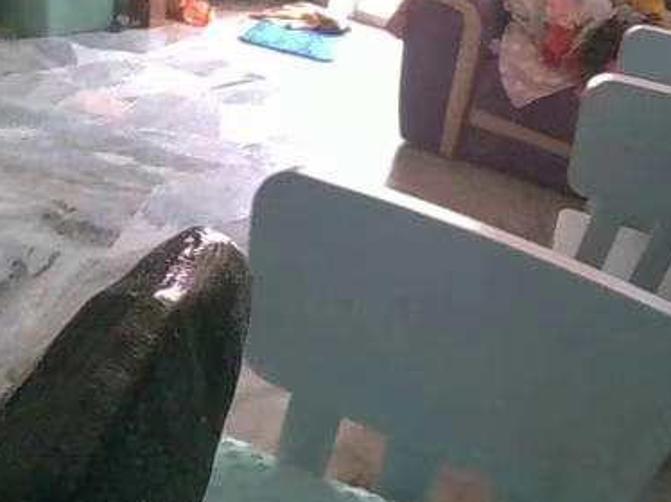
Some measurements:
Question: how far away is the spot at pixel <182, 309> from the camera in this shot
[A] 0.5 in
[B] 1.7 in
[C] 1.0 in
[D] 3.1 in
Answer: D

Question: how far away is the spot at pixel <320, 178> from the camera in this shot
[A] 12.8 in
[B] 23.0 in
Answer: B

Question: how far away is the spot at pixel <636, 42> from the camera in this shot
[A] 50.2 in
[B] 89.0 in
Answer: A

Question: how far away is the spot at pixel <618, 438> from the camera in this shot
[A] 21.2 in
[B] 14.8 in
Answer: A

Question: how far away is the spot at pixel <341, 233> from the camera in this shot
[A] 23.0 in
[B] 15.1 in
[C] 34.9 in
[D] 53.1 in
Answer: A

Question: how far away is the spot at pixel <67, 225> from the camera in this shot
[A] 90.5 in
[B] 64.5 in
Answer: B

